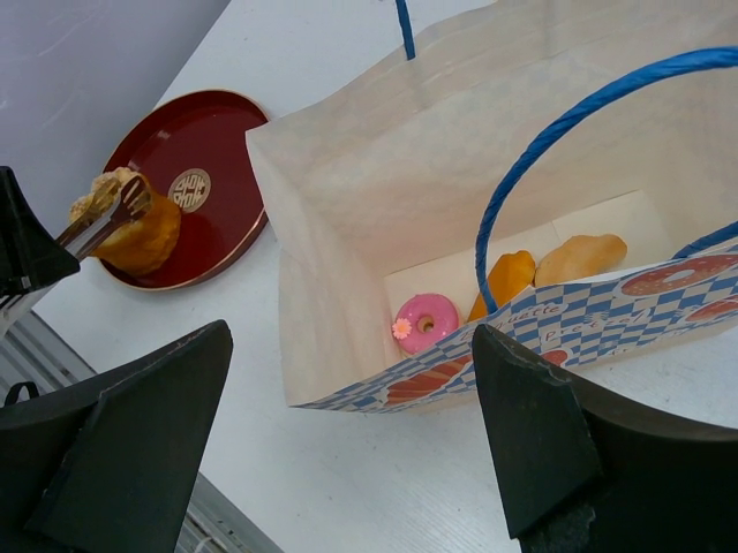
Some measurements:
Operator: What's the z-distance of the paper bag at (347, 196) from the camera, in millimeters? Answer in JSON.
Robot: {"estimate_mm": 329}
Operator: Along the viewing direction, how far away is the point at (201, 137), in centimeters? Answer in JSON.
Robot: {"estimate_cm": 65.3}
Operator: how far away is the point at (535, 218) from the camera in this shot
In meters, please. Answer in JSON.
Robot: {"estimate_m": 0.442}
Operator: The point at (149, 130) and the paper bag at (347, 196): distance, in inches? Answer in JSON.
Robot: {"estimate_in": 19.5}
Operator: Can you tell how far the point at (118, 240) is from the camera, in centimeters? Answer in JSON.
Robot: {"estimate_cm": 53.3}
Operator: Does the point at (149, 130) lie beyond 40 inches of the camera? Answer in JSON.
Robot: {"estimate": false}
